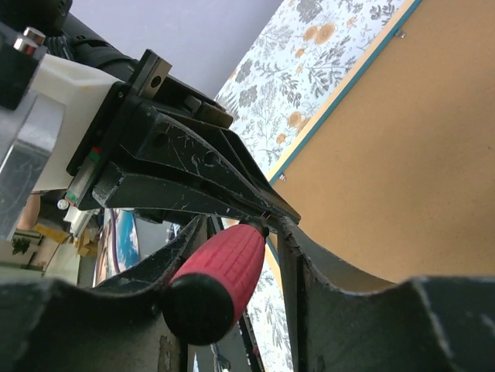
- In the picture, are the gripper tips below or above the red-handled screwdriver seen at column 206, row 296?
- Above
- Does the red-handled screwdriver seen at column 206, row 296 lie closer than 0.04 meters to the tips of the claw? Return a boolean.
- False
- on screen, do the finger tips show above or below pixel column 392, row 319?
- Above
